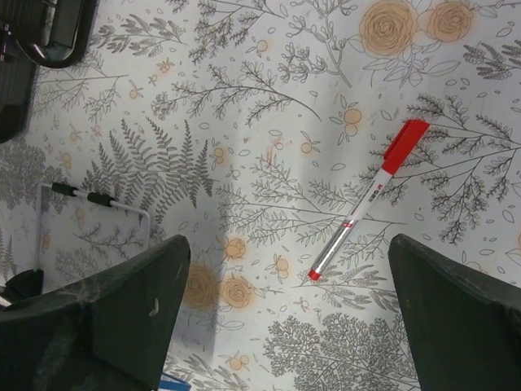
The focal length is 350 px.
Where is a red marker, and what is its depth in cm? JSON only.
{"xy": [364, 201], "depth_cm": 25.7}
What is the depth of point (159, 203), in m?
0.328
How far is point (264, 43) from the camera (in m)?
0.280
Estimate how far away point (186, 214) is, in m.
0.320
